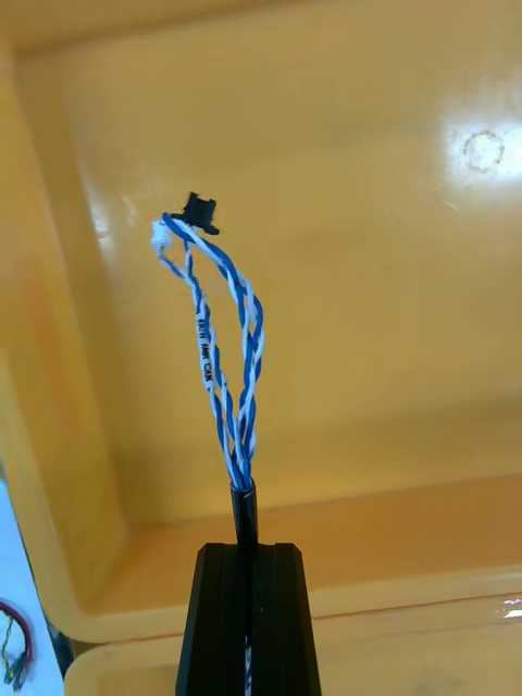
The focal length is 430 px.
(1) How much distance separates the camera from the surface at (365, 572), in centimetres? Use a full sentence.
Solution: The camera is separated from the surface at (365, 572) by 20.5 centimetres.
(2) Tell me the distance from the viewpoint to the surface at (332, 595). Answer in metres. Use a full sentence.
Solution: The surface at (332, 595) lies at roughly 0.200 metres from the camera.
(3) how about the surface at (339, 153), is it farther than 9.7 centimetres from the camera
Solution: Yes.
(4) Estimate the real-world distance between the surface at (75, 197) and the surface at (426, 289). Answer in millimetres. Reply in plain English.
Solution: Straight-line distance, the surface at (75, 197) to the surface at (426, 289): 194 millimetres.
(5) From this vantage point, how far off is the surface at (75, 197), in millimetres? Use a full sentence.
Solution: The surface at (75, 197) appears at a camera distance of 225 millimetres.
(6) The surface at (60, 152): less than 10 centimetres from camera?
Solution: No.
